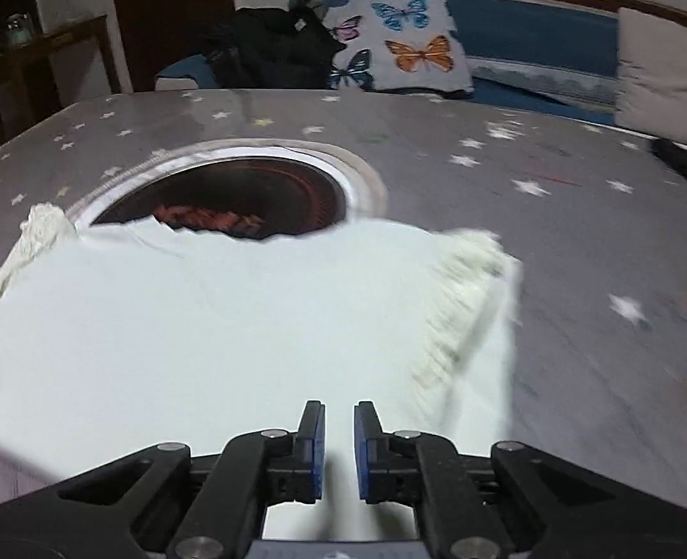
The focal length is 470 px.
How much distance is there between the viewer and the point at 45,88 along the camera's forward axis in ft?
8.768

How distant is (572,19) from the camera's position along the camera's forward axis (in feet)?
4.673

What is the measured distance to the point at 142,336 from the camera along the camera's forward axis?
27.2 cm

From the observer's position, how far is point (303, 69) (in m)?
1.436

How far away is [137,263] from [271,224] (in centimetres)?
11.0

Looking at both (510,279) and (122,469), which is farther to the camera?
(510,279)

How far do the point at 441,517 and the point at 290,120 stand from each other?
1.757ft

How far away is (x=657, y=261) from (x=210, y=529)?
355mm

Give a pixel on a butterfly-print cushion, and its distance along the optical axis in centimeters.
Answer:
(400, 38), 150.6 centimeters

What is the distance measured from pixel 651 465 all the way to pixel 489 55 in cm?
179.5

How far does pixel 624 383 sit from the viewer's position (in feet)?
0.719

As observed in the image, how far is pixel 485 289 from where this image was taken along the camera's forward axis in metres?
0.260

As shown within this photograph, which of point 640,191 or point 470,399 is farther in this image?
point 640,191

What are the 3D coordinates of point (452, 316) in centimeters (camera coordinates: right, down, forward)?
(5.9, 2.0, 24.9)

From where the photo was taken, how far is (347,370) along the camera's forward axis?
0.784ft

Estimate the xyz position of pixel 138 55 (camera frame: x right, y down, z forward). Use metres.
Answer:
(-1.254, -1.398, 2.478)

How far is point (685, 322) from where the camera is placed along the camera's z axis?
24.9cm

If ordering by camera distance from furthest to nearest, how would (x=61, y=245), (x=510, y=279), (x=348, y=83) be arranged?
(x=348, y=83) → (x=61, y=245) → (x=510, y=279)
